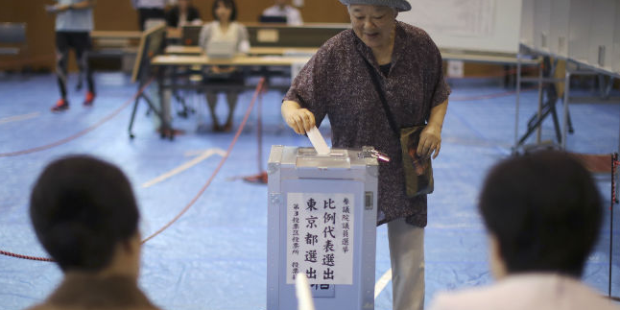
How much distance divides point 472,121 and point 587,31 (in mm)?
3253

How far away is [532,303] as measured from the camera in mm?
1173

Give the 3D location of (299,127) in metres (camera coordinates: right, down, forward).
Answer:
(-0.03, -0.10, 2.62)

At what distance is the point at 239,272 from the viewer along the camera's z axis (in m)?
4.16

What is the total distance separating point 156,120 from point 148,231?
392 cm

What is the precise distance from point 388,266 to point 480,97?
7.06 meters

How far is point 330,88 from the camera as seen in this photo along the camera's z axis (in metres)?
2.77

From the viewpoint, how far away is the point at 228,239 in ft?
15.5

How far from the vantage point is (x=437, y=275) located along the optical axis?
13.6ft

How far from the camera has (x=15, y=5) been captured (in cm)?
1332

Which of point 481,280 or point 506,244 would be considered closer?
point 506,244

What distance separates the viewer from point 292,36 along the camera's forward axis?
9.85 meters

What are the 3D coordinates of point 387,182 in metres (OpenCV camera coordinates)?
(0.28, 0.10, 2.79)

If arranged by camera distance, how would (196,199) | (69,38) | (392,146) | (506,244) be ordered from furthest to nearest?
(69,38), (196,199), (392,146), (506,244)

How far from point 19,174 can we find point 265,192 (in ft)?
6.83

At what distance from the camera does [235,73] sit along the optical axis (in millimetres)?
8206

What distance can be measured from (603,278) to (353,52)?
87.1 inches

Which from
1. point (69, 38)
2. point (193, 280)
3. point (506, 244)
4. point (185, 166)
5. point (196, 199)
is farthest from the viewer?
point (69, 38)

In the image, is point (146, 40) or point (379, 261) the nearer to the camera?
point (379, 261)

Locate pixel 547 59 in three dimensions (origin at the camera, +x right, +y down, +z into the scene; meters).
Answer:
(2.22, -0.90, 7.18)

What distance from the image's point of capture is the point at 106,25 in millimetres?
13487

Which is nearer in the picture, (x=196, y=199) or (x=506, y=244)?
(x=506, y=244)

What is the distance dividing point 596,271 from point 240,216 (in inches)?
90.0
